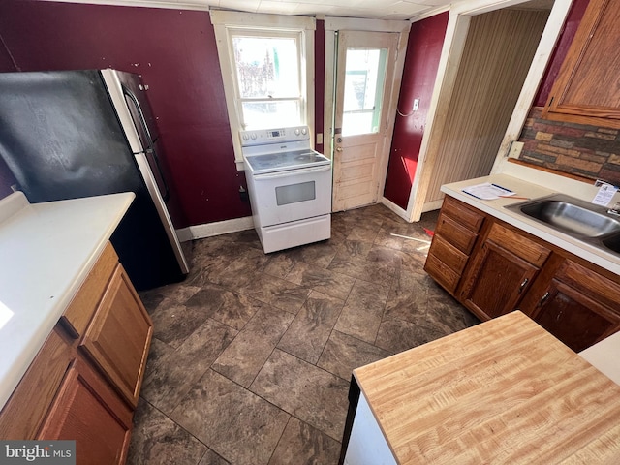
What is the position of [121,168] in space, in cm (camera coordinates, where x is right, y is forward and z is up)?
(-118, 152, 40)

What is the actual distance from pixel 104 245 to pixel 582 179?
2.59 metres

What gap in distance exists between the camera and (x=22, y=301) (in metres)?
0.79

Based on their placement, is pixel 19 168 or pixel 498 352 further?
pixel 19 168

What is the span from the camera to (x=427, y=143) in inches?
96.2

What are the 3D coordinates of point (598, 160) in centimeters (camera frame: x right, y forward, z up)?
(163, 138, 41)

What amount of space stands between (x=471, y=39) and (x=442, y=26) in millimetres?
308

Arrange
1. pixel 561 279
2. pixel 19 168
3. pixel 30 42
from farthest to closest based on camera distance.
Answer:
pixel 30 42 → pixel 19 168 → pixel 561 279

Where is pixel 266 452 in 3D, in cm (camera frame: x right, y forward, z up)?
(-20, 112, -102)

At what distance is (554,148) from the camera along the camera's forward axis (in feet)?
5.06

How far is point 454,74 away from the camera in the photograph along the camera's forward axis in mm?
2141

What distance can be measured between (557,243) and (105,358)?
81.3 inches

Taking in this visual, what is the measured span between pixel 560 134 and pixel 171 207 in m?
2.75

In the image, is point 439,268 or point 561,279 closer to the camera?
point 561,279

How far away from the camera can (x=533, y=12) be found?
2.24 meters

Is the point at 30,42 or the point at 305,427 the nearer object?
the point at 305,427

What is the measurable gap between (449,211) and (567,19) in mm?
1185

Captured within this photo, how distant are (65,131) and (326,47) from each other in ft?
6.97

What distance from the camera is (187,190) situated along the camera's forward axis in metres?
2.45

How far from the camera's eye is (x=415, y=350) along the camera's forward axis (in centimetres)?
66

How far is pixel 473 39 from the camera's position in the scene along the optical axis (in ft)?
7.09

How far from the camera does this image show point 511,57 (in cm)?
242

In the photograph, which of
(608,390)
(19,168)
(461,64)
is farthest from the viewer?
(461,64)
